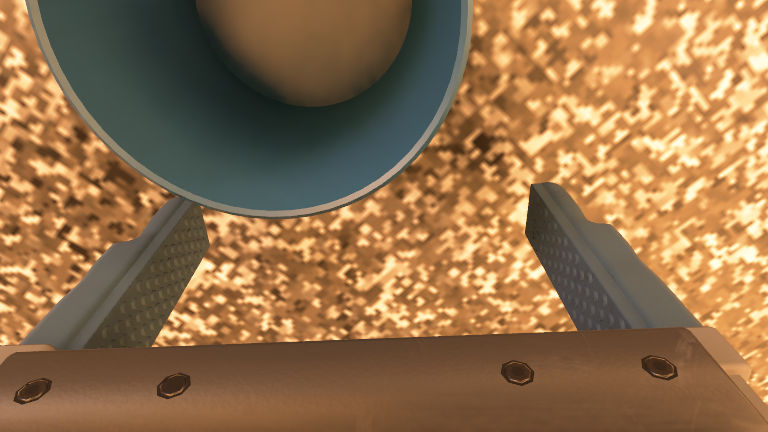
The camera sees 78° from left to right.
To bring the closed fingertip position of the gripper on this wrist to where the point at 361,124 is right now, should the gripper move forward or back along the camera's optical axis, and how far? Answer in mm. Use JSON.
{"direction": "back", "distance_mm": 35}

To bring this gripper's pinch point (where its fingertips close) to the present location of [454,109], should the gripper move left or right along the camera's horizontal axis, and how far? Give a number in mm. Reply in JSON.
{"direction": "right", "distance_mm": 31}

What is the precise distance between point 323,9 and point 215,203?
0.07m

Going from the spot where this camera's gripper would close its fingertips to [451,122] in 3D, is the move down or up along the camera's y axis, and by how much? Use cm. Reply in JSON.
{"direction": "up", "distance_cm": 3.3}

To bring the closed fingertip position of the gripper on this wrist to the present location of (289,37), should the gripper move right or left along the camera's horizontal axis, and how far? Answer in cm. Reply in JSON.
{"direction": "left", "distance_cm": 2.3}

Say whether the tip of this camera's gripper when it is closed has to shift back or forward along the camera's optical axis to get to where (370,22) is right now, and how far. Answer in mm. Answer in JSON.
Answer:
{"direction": "back", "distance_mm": 20}

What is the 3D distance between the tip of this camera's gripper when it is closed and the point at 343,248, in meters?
0.03

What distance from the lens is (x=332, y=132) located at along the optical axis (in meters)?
0.13

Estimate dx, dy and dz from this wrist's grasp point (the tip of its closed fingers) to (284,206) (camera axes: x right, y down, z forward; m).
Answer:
(-0.015, -0.002, -0.063)

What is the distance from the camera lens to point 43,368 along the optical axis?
0.07 m

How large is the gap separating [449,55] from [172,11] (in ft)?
0.27

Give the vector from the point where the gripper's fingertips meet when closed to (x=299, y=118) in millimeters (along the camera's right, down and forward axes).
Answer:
(-20, -30, -18)

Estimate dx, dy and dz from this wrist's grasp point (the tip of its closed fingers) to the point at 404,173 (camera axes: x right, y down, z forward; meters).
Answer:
(0.014, -0.016, 0.013)

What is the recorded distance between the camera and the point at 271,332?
8.37 inches

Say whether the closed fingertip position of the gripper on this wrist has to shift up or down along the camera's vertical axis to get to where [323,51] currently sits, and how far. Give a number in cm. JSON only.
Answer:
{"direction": "up", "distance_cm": 5.1}

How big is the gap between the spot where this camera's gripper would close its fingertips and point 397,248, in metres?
0.03

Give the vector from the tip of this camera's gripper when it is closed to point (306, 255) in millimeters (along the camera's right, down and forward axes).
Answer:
(-25, 16, 30)

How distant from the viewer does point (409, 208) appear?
184 mm

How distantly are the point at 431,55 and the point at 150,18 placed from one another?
6.9 cm

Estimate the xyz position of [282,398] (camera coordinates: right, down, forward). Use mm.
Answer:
(-14, 26, 67)
